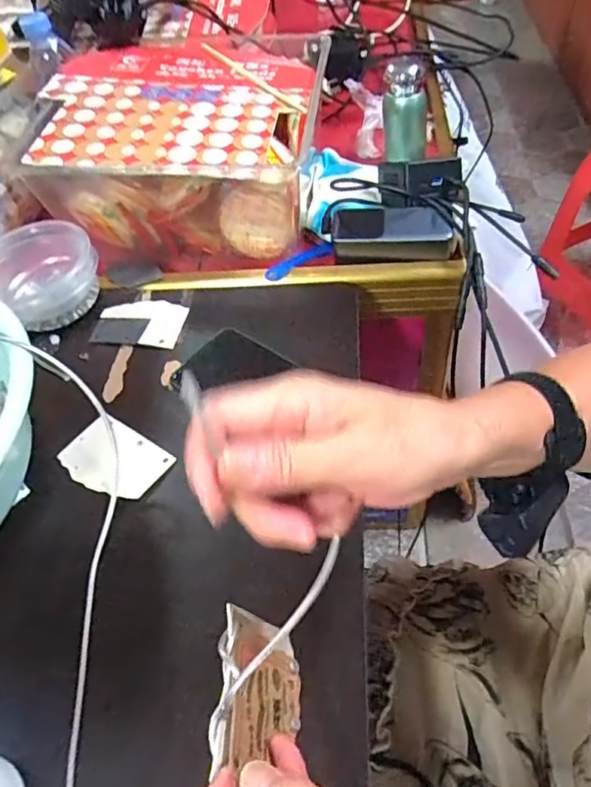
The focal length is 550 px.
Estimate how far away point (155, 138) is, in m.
0.580
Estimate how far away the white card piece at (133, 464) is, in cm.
44.4
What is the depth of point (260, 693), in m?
0.286
